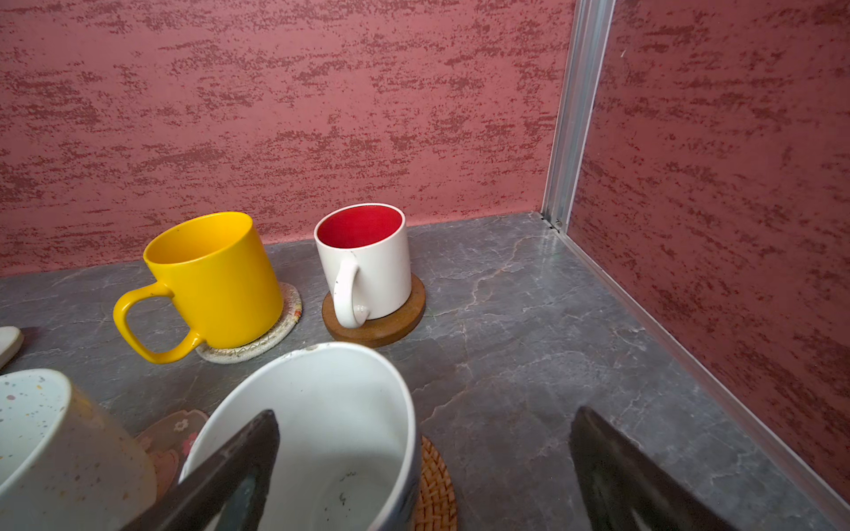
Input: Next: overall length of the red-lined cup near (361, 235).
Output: 11 centimetres.
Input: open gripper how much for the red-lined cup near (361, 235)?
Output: 8 centimetres.
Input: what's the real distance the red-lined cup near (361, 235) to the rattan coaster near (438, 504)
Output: 22 centimetres.
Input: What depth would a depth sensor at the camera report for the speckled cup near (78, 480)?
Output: 14 centimetres.
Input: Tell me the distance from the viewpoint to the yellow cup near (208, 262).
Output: 23 centimetres.
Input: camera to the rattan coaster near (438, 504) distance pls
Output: 18 centimetres.
